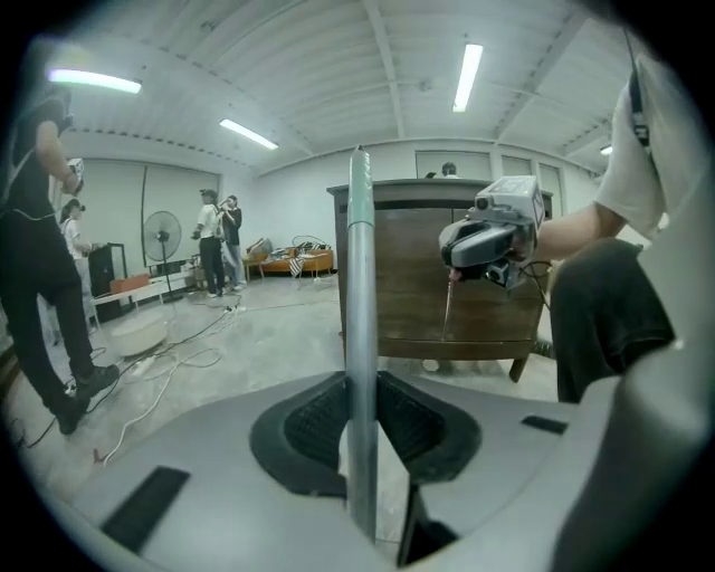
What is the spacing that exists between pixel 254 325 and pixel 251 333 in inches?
6.21

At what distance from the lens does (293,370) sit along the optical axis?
29.27 inches

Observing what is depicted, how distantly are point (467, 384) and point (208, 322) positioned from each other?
201.3 centimetres

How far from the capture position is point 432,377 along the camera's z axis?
670 millimetres

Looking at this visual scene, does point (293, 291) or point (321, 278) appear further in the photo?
point (321, 278)

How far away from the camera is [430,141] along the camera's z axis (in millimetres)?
2745

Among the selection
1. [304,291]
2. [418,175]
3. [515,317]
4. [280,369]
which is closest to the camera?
[515,317]

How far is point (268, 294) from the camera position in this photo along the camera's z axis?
220.3 cm

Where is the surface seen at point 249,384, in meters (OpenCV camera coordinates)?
(-0.518, 0.456, 0.615)

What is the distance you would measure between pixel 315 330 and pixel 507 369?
3.929 feet

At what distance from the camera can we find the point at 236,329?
1.150 m

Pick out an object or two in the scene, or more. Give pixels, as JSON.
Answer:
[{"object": "fan", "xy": [163, 237]}, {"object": "handle", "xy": [360, 289]}]

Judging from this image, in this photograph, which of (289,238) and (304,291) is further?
(289,238)

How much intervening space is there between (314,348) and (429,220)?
0.891 metres

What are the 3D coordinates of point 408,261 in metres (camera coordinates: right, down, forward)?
(0.155, -0.080, 0.557)

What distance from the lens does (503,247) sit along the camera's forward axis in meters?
0.157

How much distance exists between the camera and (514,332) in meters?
0.504

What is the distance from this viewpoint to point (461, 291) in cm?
53.3
